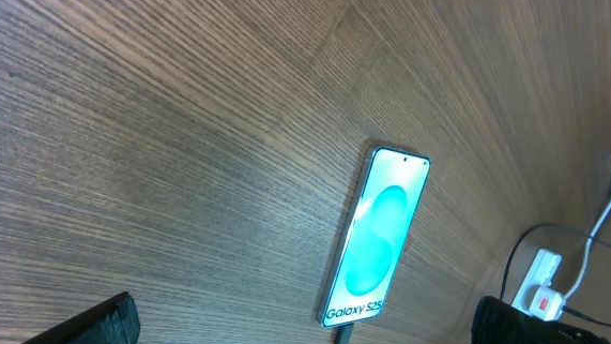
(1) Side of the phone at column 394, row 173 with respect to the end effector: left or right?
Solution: right
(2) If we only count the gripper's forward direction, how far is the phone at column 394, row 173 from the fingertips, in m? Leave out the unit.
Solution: 0.166
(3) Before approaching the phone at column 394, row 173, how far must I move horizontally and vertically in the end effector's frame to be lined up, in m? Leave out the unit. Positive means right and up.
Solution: 0.062, -0.029
